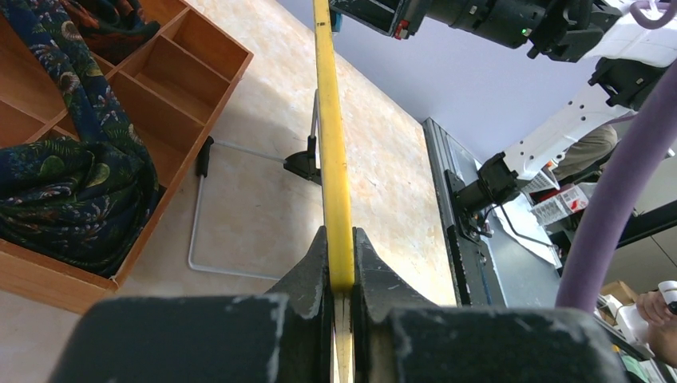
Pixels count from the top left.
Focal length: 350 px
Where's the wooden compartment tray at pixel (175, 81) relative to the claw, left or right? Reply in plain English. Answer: Left for the wooden compartment tray at pixel (175, 81).
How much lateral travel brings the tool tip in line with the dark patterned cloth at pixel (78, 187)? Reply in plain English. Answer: Something like 154 mm left.
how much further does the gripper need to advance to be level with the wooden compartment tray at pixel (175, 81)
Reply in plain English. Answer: Around 247 mm to go.
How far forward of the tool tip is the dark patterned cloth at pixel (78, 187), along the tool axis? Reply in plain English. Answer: Something like 48 mm.
